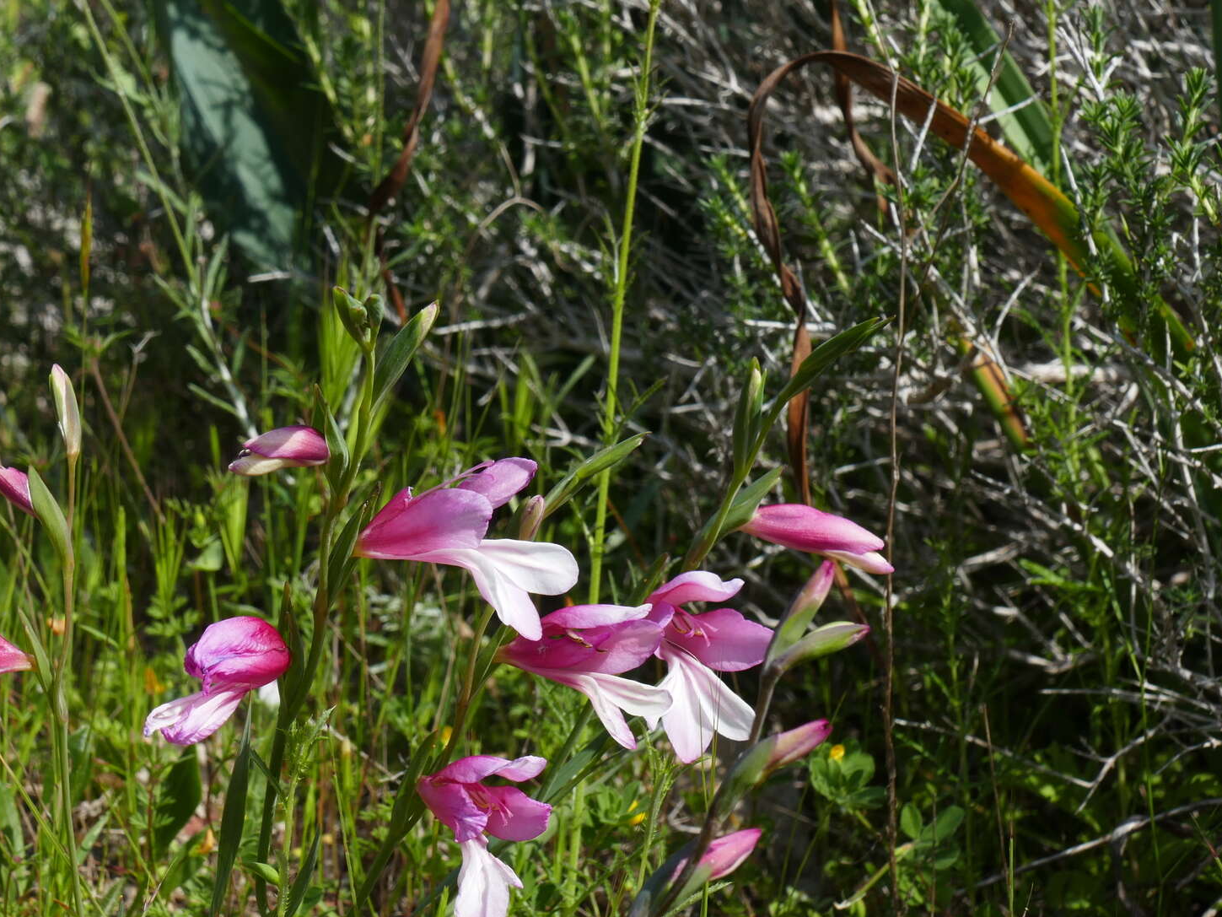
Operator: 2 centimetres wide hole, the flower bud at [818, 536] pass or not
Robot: yes
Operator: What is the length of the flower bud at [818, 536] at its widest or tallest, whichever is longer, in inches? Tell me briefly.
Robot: The actual length of the flower bud at [818, 536] is close to 1.4 inches.
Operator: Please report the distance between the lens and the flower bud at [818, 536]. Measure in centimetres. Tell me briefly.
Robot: The flower bud at [818, 536] appears at a camera distance of 44.6 centimetres.
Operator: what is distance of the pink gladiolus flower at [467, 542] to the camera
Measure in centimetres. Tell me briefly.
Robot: Measured from the camera, the pink gladiolus flower at [467, 542] is 41.4 centimetres away.
